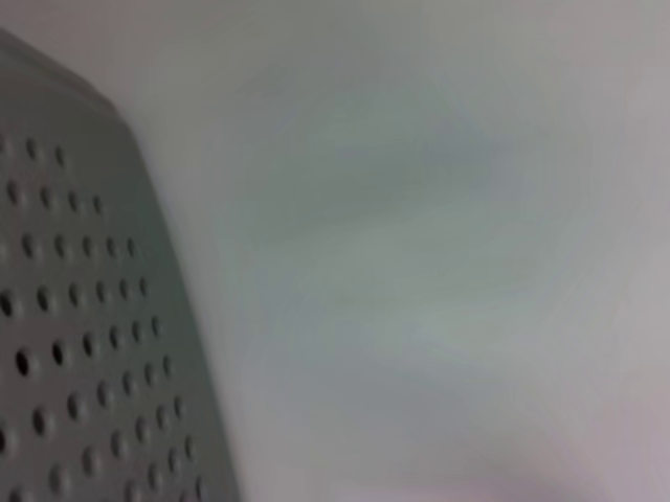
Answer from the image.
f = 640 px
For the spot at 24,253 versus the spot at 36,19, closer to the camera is the spot at 24,253.
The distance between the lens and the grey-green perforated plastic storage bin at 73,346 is 12.1 centimetres.
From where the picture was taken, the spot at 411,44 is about 18.1 centimetres away.
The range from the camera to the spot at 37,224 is 12.2 centimetres.
